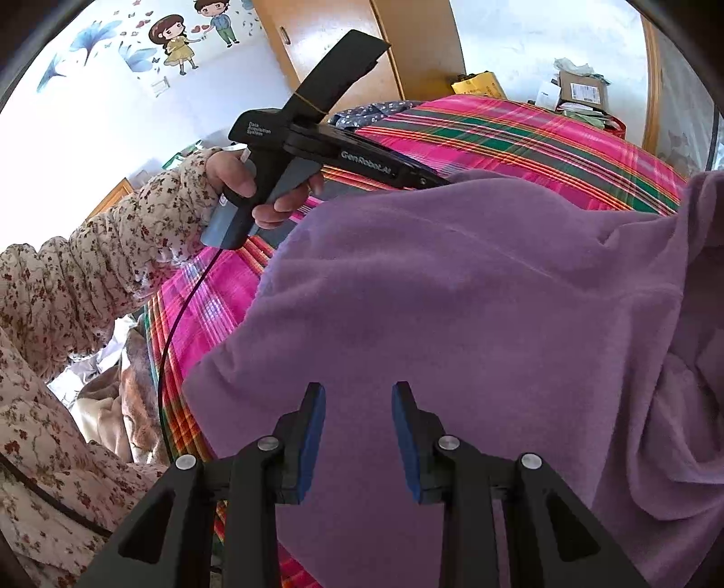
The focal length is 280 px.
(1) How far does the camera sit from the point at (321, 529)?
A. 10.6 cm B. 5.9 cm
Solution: A
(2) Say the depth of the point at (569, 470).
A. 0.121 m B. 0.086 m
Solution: B
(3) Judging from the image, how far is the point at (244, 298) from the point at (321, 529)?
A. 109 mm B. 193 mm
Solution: B
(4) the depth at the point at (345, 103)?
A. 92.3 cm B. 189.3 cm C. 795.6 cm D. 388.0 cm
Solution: A
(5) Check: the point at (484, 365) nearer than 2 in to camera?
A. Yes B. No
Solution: B
